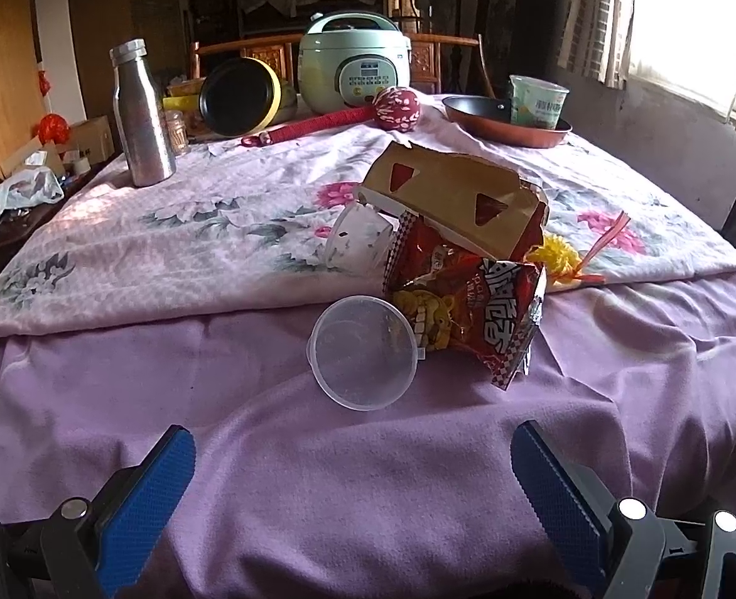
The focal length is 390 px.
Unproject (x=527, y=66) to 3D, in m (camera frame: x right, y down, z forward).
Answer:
(0.795, -1.154, 1.548)

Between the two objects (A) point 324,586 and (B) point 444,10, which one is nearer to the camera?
(A) point 324,586

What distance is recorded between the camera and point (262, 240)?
0.33 metres

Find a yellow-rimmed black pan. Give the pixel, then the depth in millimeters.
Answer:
(241, 97), 596 millimeters

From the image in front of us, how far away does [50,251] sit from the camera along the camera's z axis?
305 mm

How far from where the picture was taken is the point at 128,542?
5.9 cm

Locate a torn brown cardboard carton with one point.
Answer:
(454, 198)

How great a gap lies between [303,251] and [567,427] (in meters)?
0.24

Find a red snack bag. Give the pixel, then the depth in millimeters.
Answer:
[473,305], 208 millimeters

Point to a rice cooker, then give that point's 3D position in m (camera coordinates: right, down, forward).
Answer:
(353, 62), at (-0.021, -0.411, 0.582)

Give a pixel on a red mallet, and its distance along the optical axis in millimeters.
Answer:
(397, 106), 579 millimeters

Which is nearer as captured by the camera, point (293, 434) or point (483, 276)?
point (293, 434)

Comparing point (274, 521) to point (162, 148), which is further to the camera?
point (162, 148)

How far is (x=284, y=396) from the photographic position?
0.20 meters

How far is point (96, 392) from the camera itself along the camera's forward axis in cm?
20.1

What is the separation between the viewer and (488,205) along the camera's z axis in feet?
0.75

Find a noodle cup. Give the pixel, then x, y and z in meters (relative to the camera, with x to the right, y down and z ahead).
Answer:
(539,100), at (0.295, -0.343, 0.553)

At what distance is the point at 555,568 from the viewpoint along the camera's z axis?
12.4 centimetres

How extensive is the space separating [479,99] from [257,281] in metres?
0.71

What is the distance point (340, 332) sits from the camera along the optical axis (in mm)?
206

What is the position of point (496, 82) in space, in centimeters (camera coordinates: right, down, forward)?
(71.4, -120.4, 181.6)

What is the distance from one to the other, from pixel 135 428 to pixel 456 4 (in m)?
2.79

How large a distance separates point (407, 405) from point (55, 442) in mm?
198
